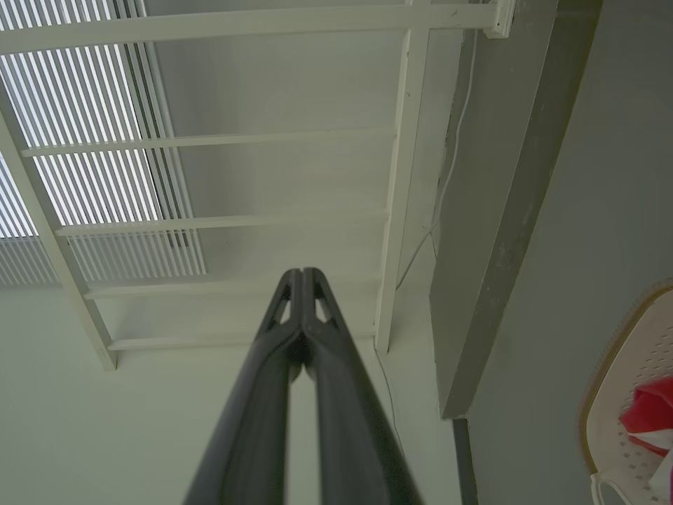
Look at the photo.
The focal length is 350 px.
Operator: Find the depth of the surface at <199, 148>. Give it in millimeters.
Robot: 933 mm
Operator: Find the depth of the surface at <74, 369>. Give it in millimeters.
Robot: 1006 mm
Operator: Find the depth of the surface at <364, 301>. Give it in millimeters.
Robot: 1114 mm
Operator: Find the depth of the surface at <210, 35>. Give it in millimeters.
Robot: 608 mm
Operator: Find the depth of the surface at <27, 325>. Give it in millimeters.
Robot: 1035 mm
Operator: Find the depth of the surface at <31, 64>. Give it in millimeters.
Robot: 645 mm
